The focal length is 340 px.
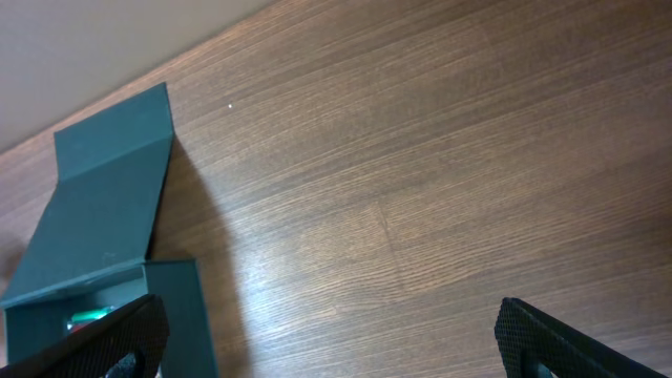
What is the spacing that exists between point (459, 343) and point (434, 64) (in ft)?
0.935

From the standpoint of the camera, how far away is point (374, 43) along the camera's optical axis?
0.388 meters

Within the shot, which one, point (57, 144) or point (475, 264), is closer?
point (475, 264)

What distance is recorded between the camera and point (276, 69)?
416 mm

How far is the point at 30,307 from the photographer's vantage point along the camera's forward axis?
395 mm

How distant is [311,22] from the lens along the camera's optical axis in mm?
413

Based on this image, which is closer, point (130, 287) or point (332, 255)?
point (332, 255)

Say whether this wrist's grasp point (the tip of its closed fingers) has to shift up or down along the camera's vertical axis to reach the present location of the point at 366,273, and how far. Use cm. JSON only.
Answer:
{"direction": "down", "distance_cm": 5.4}

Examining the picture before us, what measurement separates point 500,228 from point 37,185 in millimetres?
618

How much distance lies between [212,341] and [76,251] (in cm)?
18.3

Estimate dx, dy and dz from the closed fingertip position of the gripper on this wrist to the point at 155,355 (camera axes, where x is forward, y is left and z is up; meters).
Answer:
(-0.006, 0.047, -0.009)

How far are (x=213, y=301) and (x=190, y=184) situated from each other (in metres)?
0.145

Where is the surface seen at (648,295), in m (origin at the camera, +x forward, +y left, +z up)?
(0.289, -0.270, -0.092)

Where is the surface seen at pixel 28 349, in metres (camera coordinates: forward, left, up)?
(0.381, 0.343, -0.182)

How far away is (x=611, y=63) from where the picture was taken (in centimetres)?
32.2

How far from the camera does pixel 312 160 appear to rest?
0.386 m

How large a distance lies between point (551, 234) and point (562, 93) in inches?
5.42

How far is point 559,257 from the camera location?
1.016ft

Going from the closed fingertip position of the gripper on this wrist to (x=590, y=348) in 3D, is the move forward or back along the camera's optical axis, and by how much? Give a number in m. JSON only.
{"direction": "back", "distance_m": 0.030}

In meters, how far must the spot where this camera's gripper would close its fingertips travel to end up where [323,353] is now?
0.291

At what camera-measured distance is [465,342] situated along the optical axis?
0.319 metres

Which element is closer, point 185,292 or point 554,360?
point 554,360

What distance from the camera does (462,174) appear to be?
0.342 metres

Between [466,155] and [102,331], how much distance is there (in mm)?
335

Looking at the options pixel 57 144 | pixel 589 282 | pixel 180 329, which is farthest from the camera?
pixel 57 144

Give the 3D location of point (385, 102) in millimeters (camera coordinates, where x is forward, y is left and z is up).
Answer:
(374, -58, 94)

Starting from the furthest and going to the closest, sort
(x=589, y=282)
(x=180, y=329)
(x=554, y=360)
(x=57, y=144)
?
(x=57, y=144)
(x=180, y=329)
(x=589, y=282)
(x=554, y=360)
